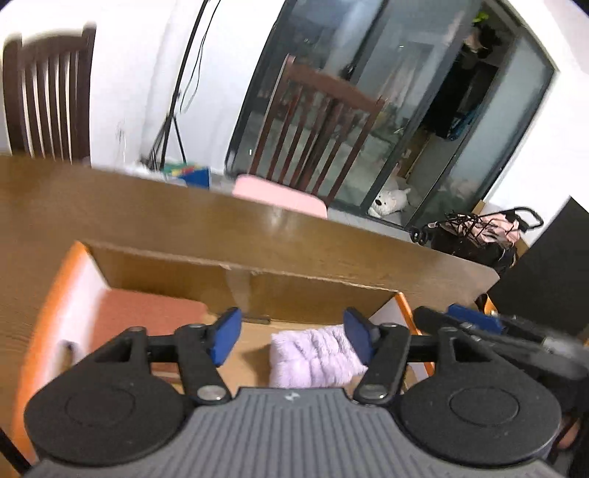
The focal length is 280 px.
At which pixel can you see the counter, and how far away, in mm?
[147, 213], 332 mm

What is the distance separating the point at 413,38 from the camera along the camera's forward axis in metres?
1.32

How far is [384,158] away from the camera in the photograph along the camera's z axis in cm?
198.1

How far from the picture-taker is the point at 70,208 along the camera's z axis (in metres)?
0.28

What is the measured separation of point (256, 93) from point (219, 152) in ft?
1.47

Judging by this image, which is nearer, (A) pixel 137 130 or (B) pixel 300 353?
(B) pixel 300 353

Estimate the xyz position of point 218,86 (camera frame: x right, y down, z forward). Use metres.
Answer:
(-0.434, -0.932, 1.367)

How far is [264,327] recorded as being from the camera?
27.7cm

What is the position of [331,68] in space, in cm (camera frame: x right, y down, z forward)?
(24.7, -114.2, 149.2)

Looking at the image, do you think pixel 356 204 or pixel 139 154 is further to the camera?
pixel 356 204

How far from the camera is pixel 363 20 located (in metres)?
1.26

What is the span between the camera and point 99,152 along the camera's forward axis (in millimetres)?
948

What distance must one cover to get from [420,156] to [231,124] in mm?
1818

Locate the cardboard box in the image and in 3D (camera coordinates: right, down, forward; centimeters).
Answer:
[236,272], at (-5.0, 2.3, 23.6)

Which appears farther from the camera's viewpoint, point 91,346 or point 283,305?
point 283,305

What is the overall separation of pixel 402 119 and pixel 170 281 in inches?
79.70

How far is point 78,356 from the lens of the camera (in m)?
0.14

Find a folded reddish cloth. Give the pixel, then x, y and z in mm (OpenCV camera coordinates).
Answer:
(147, 313), at (-122, 56, 204)

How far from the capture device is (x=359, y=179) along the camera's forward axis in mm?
2110

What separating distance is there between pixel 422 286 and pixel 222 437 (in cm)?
47.4

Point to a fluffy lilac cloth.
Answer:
(313, 357)
